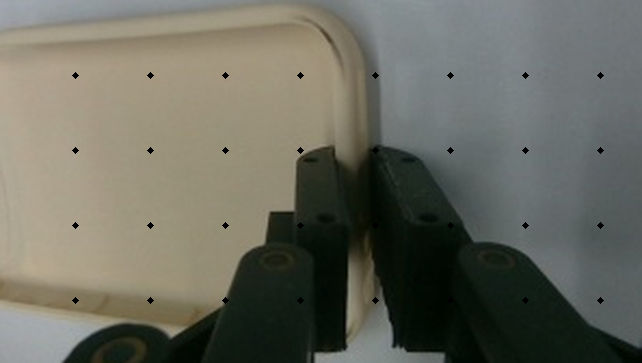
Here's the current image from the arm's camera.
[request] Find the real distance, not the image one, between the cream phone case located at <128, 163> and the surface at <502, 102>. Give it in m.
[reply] 0.091 m
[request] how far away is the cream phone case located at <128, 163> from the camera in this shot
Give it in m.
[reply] 0.119 m
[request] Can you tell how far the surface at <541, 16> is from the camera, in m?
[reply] 0.089 m
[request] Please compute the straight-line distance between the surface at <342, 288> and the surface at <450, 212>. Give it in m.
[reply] 0.020 m
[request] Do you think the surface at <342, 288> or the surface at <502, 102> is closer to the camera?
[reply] The surface at <342, 288>
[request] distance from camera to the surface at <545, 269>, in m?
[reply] 0.106 m
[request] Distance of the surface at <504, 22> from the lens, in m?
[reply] 0.091 m
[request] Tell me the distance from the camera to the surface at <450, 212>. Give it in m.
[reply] 0.073 m
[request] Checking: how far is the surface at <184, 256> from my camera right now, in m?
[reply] 0.125 m
